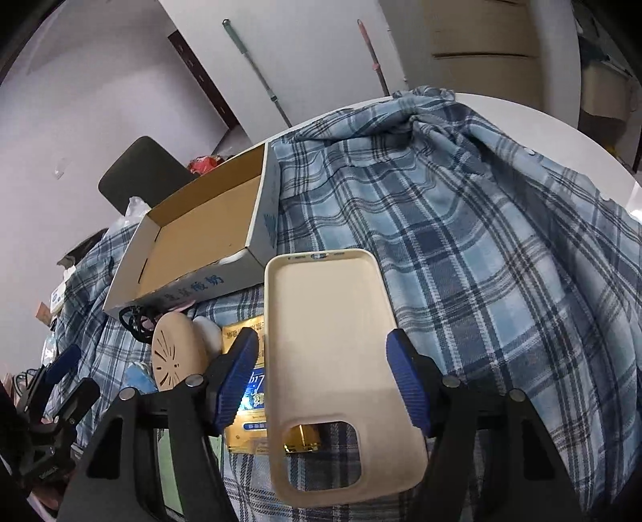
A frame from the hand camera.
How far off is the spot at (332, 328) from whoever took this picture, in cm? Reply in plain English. Around 13.5 cm.
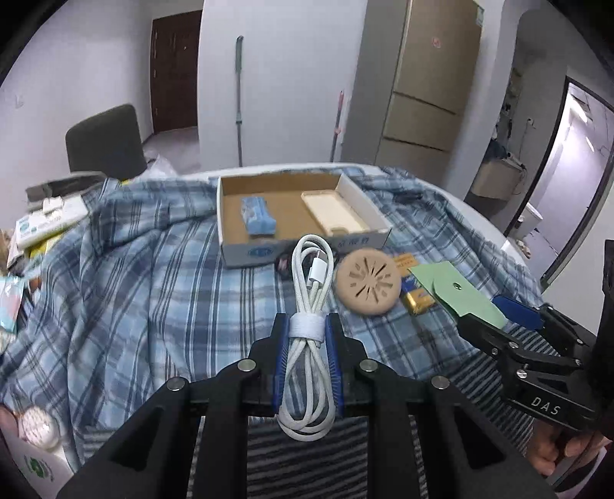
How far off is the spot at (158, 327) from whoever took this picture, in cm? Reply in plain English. Around 20.7 cm.
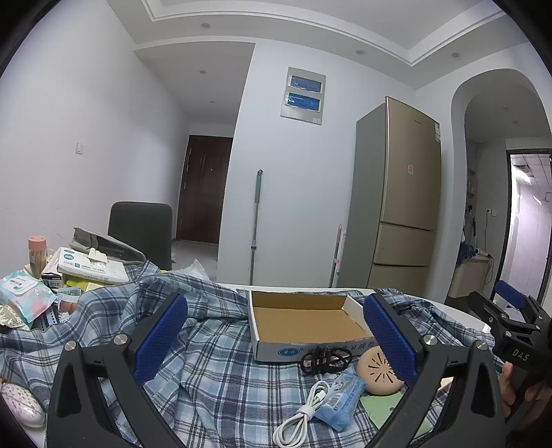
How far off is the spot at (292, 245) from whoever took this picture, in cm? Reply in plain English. Around 156.2 cm.
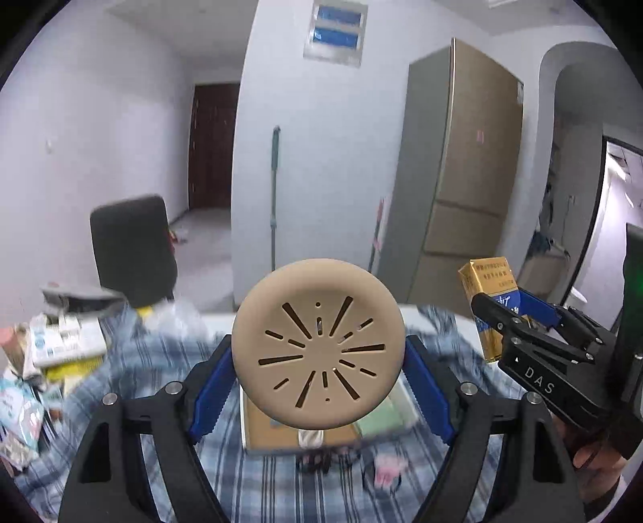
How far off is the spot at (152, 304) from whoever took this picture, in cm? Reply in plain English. Around 97.7 cm.
